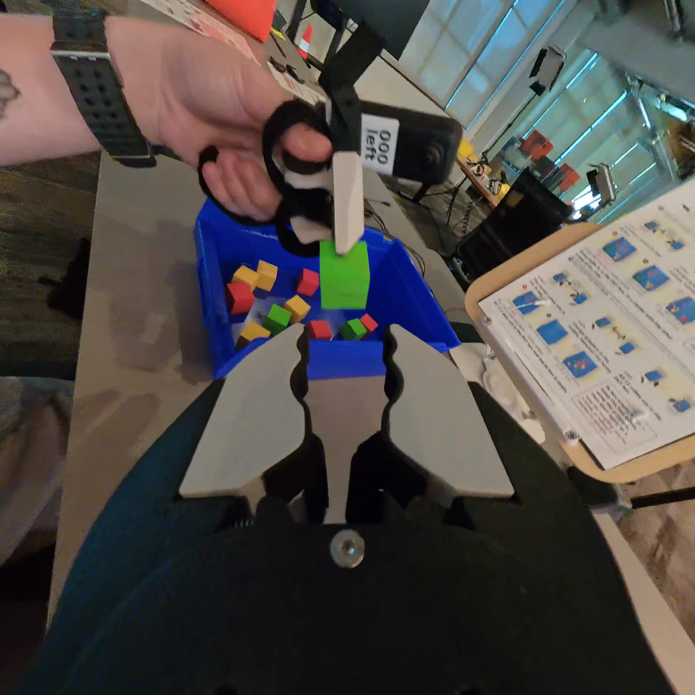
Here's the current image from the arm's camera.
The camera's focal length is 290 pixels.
How far off is the surface at (167, 131) from whoever took this picture?
1. 42 cm 2. 4 cm 3. 20 cm 4. 9 cm
-> 3. 20 cm
Judging from the image, how far is the surface at (119, 4) from the surface at (167, 131)?
1. 501 cm 2. 247 cm 3. 173 cm 4. 352 cm
-> 4. 352 cm
How much distance separates the camera from the surface at (91, 42)?
1. 4 cm 2. 8 cm 3. 16 cm 4. 34 cm
-> 3. 16 cm
Measure the surface at (467, 361) to the surface at (283, 4), straight line.
1. 266 cm 2. 907 cm 3. 491 cm 4. 144 cm
-> 3. 491 cm
